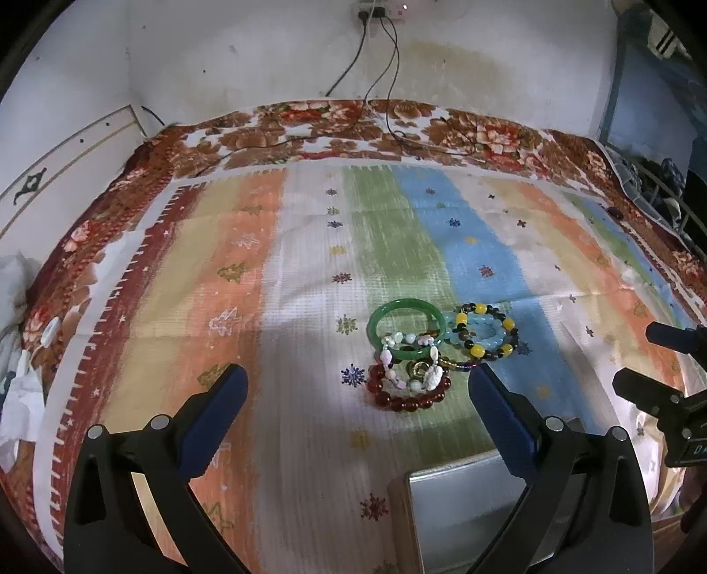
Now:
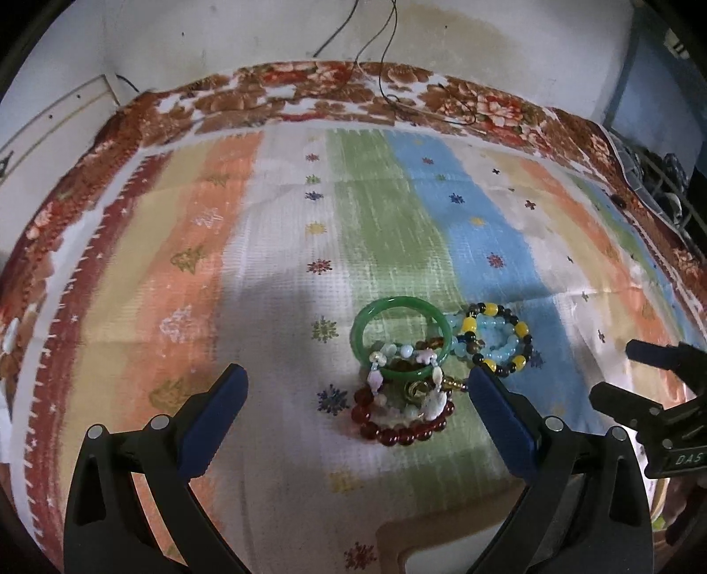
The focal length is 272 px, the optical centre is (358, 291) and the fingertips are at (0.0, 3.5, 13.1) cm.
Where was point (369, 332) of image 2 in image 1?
[381, 326]
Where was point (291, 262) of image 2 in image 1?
[319, 275]
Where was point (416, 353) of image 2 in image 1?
[417, 338]
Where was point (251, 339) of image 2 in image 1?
[288, 332]
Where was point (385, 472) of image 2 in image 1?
[395, 434]
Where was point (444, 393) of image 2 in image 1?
[440, 367]
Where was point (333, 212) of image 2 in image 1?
[351, 237]
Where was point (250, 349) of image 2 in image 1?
[287, 339]
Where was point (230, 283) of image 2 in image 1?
[270, 290]
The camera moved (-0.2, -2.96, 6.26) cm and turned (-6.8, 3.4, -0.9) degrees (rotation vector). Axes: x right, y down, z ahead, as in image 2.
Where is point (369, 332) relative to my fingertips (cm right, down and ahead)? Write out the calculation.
Match in image 1: (381, 326)
Lens distortion: small
With the camera's turn undone = (381, 326) rotated by (6.8, -3.4, 0.9) degrees = (364, 294)
Disparity in y = 294 - 332 = -38 px
Pixels from centre = 294 - 291 = 3 px
Depth = (focal length × move down - pixels from centre × move ahead) / disparity = (272 × (-2.96) - 3 × 6.26) / (-38) = (-805.12 - 18.78) / (-38) = -823.9 / (-38) = 21.7 cm
Right of the camera = (x - centre x) × depth / focal length = (369 - 358) × 21.7 / 272 = 0.9 cm
Down from the camera = (y - centre y) × depth / focal length = (332 - 291) × 21.7 / 272 = 3.3 cm
From the fingertips = (right, down, depth) - fingertips = (0.9, 3.3, 21.7) - (0.0, 3.5, 13.1) = (0.9, -0.2, 8.6) cm
Would the fingertips close on that exact spot? no
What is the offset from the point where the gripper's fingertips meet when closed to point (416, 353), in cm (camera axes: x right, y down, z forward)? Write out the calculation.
Match in image 1: (417, 338)
Lens distortion: small
With the camera's turn undone = (417, 338) rotated by (6.8, -3.4, 0.9) degrees = (399, 306)
Disparity in y = 306 - 353 = -47 px
Pixels from centre = 306 - 291 = 15 px
Depth = (focal length × move down - pixels from centre × move ahead) / disparity = (272 × (-2.96) - 15 × 6.26) / (-47) = (-805.12 - 93.9) / (-47) = -899.02 / (-47) = 19.1 cm
Right of the camera ≈ 4.2 cm
Down from the camera ≈ 4.5 cm
From the fingertips = (right, down, depth) - fingertips = (4.2, 4.5, 19.1) - (0.0, 3.5, 13.1) = (4.2, 1.0, 6.0) cm
Would the fingertips close on that exact spot? no
